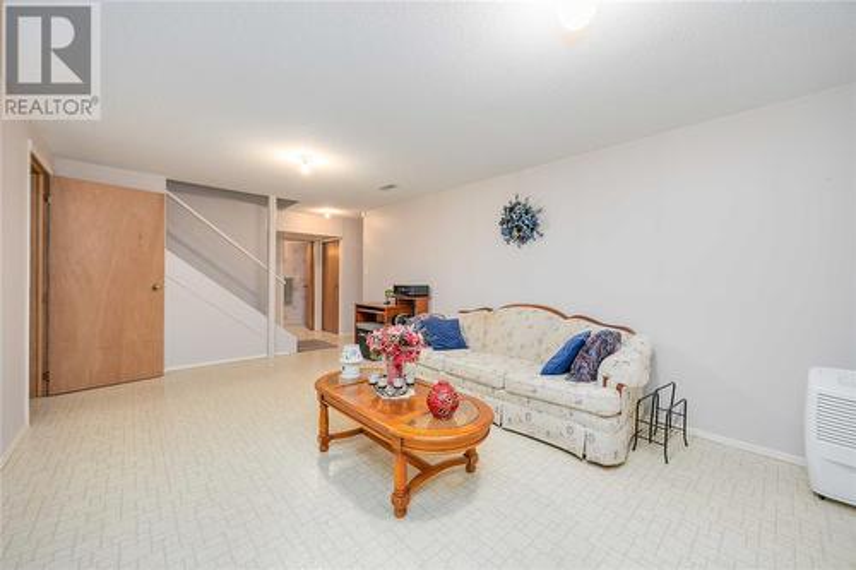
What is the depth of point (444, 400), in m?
2.01
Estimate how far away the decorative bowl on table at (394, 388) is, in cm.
239.8
